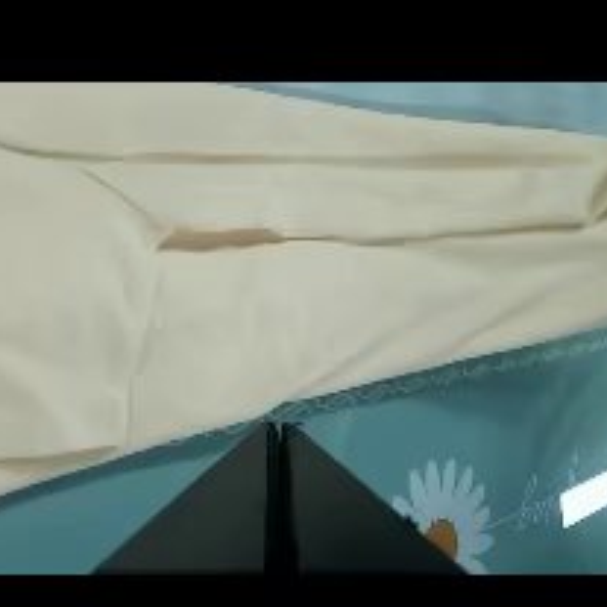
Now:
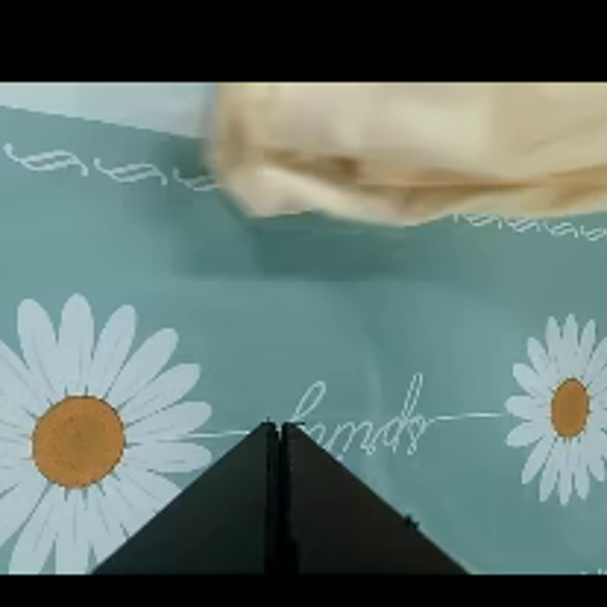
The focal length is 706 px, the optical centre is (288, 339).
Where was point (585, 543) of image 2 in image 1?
out of view
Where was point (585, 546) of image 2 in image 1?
out of view
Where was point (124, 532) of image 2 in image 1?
out of view
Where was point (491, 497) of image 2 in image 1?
out of view
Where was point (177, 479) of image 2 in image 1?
out of view
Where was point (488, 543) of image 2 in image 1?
out of view
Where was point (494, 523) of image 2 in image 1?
out of view
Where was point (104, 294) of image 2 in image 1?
out of view
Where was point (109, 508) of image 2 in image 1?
out of view
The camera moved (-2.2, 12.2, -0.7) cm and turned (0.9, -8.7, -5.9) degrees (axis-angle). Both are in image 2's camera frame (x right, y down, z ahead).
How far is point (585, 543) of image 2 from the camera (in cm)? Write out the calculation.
Match in image 1: out of view, so can't triangulate
Depth ≈ 46.1 cm
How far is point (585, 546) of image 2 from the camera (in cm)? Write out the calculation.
Match in image 1: out of view, so can't triangulate
Depth ≈ 46.1 cm
